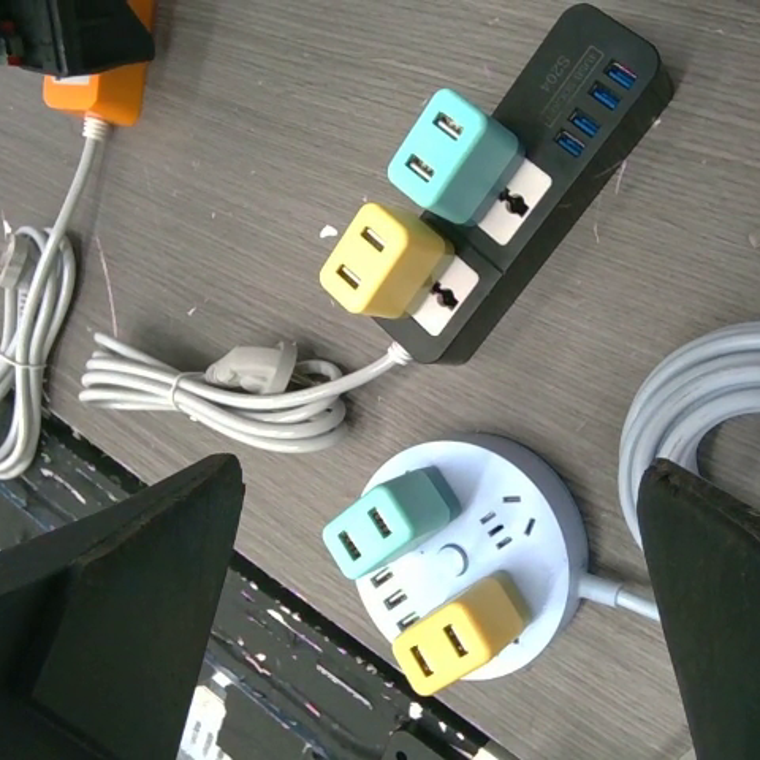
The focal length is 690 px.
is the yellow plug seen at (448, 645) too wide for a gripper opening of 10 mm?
yep
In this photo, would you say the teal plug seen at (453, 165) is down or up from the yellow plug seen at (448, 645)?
up
